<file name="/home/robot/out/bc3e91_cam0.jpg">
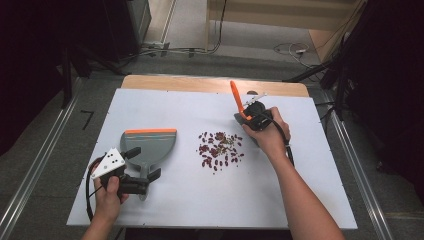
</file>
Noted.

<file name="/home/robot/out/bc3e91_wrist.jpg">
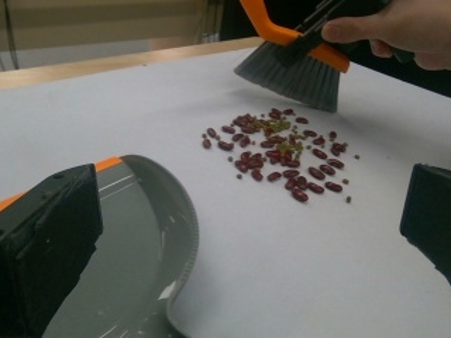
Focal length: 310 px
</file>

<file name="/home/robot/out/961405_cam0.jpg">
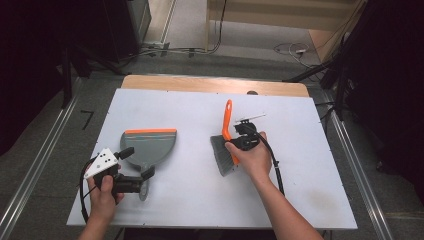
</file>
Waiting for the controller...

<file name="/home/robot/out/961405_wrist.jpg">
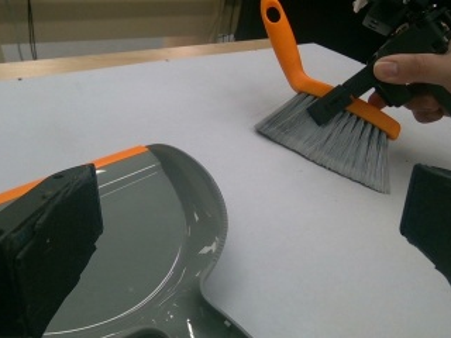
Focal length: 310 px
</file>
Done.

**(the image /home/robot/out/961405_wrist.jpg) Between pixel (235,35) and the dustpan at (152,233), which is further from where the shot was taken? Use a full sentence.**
Measured from the camera, the farther of the dustpan at (152,233) and pixel (235,35) is pixel (235,35).

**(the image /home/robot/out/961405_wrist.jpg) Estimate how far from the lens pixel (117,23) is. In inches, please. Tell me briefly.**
The camera's distance to pixel (117,23) comes out to 57.1 inches.

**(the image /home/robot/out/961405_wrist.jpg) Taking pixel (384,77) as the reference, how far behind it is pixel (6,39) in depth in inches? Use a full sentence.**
Pixel (6,39) sits deeper in the scene than pixel (384,77), by 38.7 inches.

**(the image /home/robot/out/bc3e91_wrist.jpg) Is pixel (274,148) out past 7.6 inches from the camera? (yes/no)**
yes

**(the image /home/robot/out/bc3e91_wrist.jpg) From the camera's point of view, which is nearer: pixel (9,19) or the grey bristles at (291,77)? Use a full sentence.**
Between pixel (9,19) and the grey bristles at (291,77), the one closer to the camera is the grey bristles at (291,77).

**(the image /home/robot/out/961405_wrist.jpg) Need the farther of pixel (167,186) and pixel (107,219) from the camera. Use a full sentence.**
Depth comparison of pixel (167,186) and pixel (107,219): the farther is pixel (167,186).

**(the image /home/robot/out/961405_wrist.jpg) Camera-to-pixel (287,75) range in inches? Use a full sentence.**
Relative to the camera, pixel (287,75) sits at a depth of 12.5 inches.

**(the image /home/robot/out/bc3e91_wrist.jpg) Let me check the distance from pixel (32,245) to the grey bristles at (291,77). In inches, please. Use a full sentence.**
The vector from pixel (32,245) to the grey bristles at (291,77) has a length of 14.9 inches.

